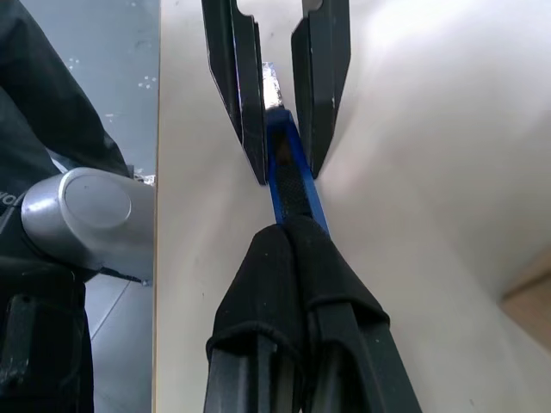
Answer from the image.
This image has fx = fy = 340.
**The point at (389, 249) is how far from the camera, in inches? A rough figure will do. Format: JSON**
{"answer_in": 4}

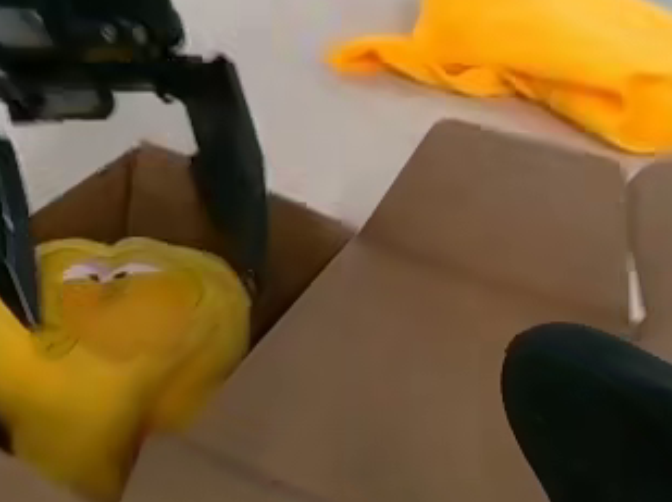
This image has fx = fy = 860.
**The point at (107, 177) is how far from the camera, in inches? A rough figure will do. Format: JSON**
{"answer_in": 11}

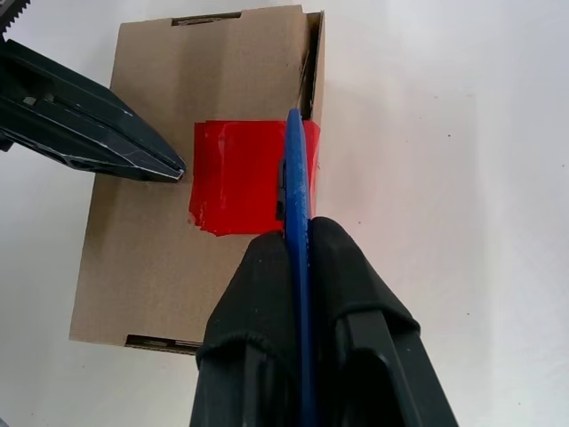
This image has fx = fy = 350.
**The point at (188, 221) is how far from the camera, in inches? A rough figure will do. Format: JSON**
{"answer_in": 5}

